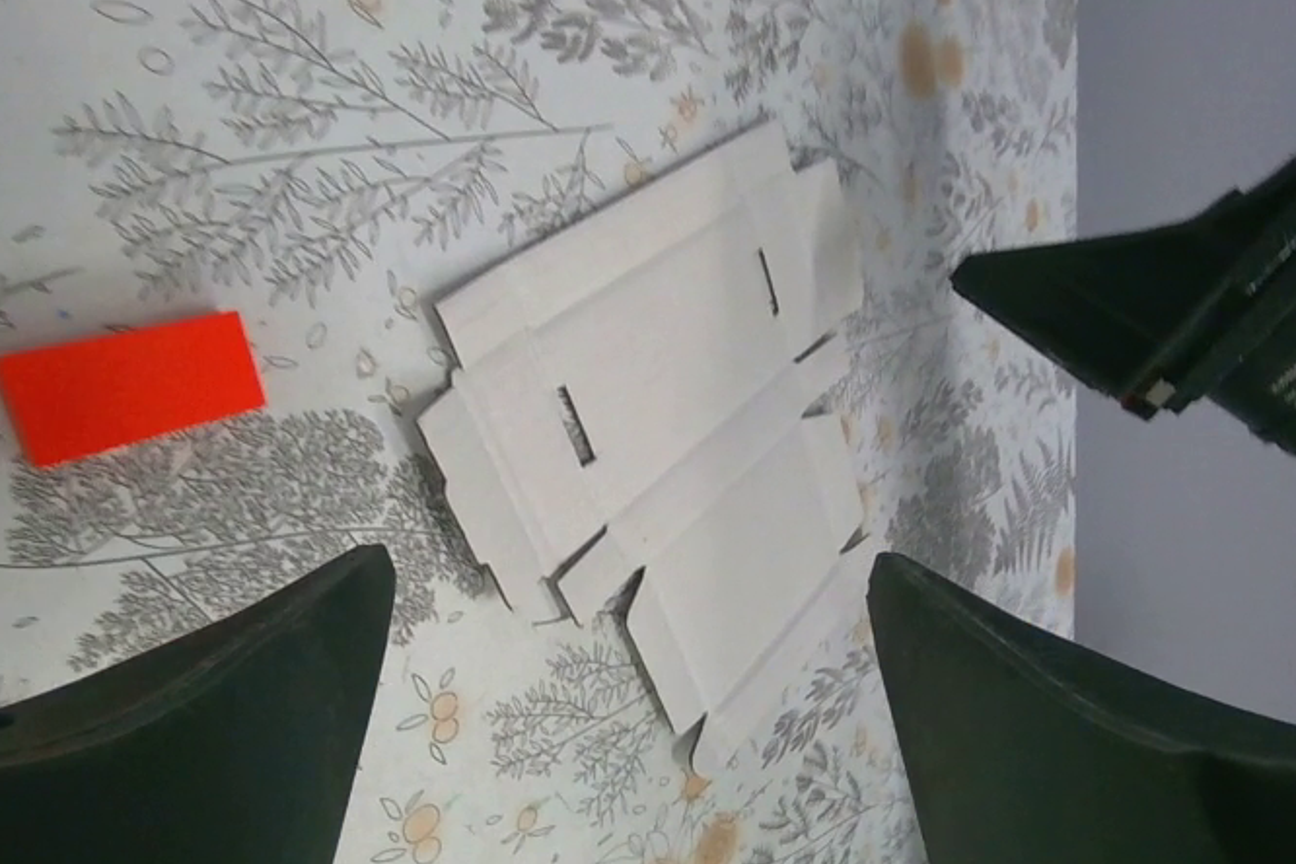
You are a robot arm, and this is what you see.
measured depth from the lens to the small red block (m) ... 0.181
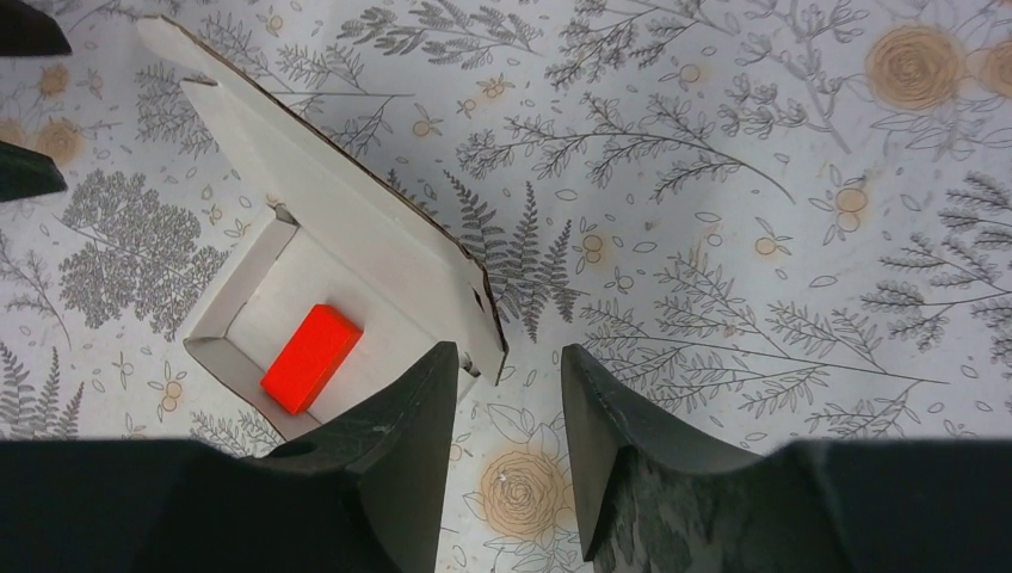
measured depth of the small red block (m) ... 0.251
